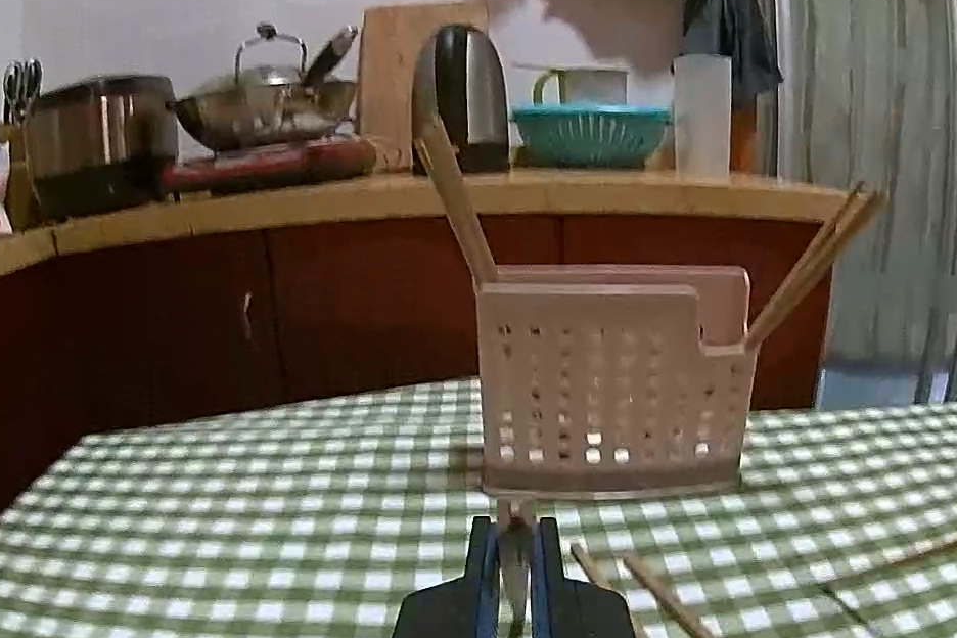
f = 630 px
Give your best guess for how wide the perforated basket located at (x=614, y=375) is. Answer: 18.0 cm
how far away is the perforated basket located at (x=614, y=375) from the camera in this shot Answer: 39.1 cm
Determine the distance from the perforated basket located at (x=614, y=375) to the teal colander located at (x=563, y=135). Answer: 71.8 cm
